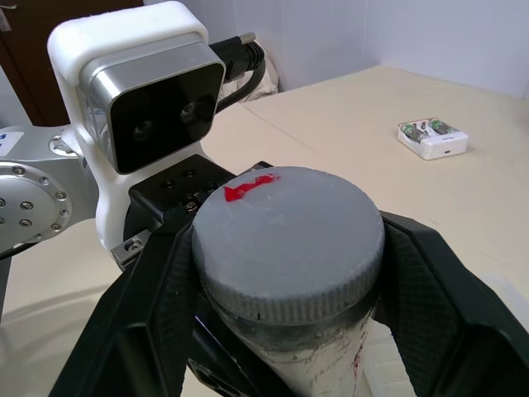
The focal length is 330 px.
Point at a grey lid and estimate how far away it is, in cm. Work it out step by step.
Position in the image: (285, 231)
Edge pixels: (193, 246), (383, 246)
Span in the image = 383 − 193 = 190 px
Actual span ≈ 4.6 cm
Depth = focal length × actual span ÷ span in the image = 330 × 4.6 ÷ 190 = 8.0 cm
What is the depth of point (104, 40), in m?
0.090
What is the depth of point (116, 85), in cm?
8.8
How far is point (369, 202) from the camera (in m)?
0.087
